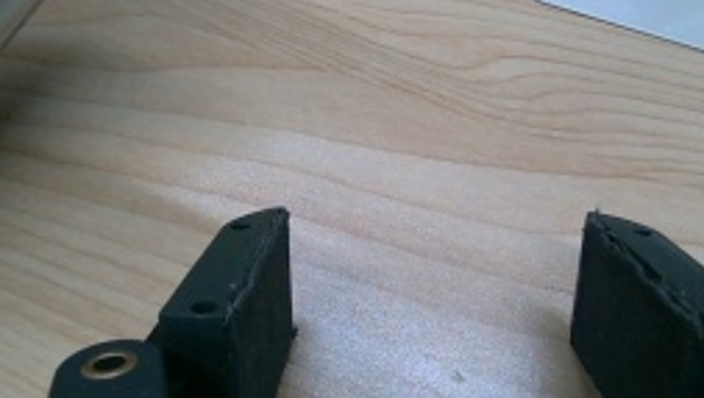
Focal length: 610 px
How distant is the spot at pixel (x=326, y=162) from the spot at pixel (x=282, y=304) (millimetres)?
Approx. 50 mm
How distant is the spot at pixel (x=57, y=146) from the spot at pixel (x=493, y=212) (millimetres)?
Approx. 96 mm
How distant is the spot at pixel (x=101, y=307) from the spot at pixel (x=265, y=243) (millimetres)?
Approx. 46 mm
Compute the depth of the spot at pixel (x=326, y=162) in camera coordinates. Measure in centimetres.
Approx. 13.2 cm
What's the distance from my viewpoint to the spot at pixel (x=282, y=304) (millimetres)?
Approx. 89 mm
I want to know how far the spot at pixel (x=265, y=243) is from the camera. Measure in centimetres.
Approx. 8.4 cm
